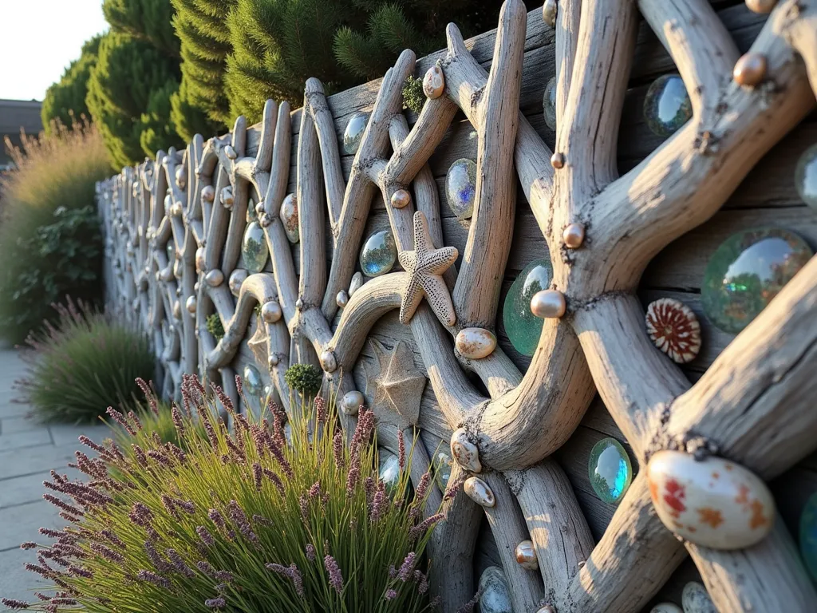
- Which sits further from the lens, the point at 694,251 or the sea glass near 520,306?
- The sea glass near 520,306, it's more distant.
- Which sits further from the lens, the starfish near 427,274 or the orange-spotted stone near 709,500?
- The starfish, it's more distant.
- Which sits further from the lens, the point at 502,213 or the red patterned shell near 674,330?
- The point at 502,213, it's more distant.
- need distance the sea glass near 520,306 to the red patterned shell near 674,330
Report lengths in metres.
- Approximately 0.171 m.
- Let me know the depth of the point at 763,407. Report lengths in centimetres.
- Somewhere near 57.2 cm.
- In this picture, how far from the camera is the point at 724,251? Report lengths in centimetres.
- 62.0 cm, roughly.
